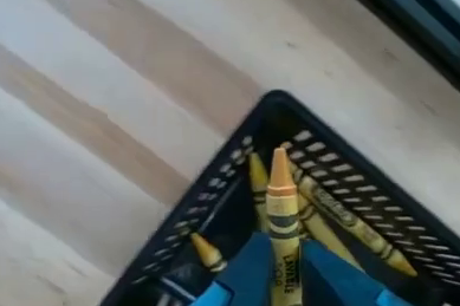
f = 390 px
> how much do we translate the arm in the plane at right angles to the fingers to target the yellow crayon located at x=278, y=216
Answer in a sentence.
You'd go 5 millimetres left and 13 millimetres up.
